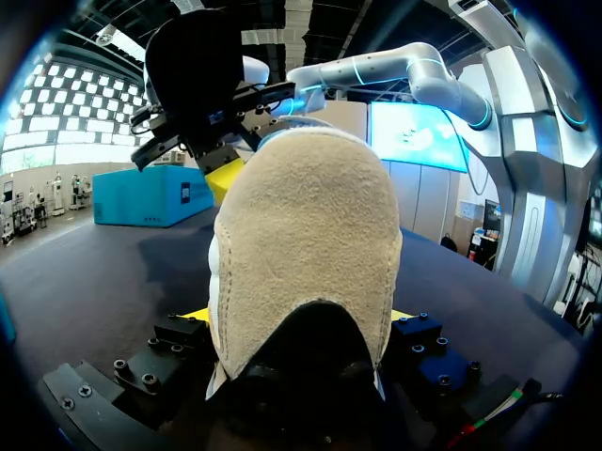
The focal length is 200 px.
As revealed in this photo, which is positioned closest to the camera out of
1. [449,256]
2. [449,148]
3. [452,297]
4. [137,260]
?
[452,297]

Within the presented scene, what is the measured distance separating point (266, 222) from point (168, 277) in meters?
0.19

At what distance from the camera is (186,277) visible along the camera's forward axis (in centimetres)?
19.5

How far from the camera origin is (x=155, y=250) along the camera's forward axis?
253 millimetres

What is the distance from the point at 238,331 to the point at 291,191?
0.05 metres

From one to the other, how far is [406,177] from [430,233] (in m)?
0.85

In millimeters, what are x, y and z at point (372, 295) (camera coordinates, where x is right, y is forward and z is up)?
(26, 65, -23)

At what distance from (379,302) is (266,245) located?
45 millimetres

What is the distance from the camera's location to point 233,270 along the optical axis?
64 mm

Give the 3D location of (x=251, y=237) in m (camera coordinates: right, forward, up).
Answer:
(-0.016, 0.064, -0.002)

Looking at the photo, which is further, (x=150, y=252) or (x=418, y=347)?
(x=150, y=252)

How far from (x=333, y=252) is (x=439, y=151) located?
2.05m

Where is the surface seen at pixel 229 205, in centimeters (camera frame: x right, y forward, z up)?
(-2.5, 6.8, 0.9)

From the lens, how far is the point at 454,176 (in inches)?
84.48

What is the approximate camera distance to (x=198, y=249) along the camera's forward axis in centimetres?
28.0

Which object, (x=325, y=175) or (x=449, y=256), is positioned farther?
(x=449, y=256)

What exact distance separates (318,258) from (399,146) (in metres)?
2.06

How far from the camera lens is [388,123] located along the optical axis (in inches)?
66.03

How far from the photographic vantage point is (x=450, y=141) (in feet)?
4.43

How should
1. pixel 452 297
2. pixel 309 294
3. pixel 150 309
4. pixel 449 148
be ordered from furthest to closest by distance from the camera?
pixel 449 148 > pixel 452 297 > pixel 150 309 > pixel 309 294

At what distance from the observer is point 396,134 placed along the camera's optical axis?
165.5 centimetres

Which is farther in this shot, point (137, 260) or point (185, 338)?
point (137, 260)

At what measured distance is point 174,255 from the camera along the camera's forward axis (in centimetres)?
24.8
